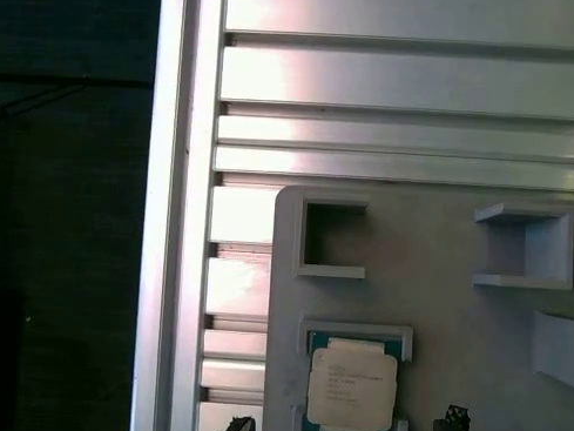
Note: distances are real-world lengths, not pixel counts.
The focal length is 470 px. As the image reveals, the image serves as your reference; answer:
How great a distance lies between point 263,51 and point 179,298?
147 millimetres

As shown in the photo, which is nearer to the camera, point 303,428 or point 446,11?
point 303,428

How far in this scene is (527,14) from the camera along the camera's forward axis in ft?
0.844

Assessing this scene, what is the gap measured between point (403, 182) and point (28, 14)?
1.299 m

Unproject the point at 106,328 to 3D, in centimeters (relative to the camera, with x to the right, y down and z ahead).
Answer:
(-42.5, 26.7, 110.5)

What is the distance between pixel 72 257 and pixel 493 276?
3.651 feet

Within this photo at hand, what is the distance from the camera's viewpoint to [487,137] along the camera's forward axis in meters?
0.254

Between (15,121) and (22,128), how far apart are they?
0.99 inches

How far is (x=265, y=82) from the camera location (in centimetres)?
26.8

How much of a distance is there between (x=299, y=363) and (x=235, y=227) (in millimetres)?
82

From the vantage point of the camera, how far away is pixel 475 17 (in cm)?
26.0

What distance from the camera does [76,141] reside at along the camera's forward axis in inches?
46.00

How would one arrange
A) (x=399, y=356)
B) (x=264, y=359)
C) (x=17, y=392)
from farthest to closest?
(x=17, y=392)
(x=264, y=359)
(x=399, y=356)

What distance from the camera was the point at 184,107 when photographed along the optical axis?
0.273m

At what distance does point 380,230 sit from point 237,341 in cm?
9.9

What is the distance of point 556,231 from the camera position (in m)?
0.206

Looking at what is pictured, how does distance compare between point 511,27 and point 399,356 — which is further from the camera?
point 511,27

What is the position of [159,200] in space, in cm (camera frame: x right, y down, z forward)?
(-7.1, -0.8, 26.6)

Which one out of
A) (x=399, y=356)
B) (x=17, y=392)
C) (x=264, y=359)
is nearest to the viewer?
(x=399, y=356)

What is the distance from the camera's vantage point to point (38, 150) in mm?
1176

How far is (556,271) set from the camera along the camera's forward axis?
20.5 cm

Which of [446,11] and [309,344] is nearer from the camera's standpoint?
[309,344]

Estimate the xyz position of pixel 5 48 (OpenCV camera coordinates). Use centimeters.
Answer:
(-70.4, -41.5, 123.0)
